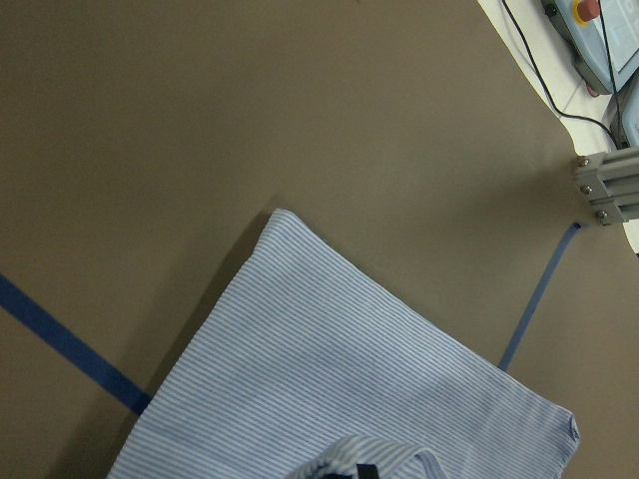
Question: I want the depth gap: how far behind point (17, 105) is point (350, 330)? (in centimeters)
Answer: 8.0 centimeters.

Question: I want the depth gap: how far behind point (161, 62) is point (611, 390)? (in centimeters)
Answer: 19.2 centimeters.

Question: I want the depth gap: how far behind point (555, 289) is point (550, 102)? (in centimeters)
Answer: 21.5 centimeters.

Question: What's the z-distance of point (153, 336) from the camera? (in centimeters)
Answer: 23.8 centimeters.

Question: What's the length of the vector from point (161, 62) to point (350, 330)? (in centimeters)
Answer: 19.4 centimeters.

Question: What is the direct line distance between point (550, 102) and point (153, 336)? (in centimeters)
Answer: 60.9 centimeters.

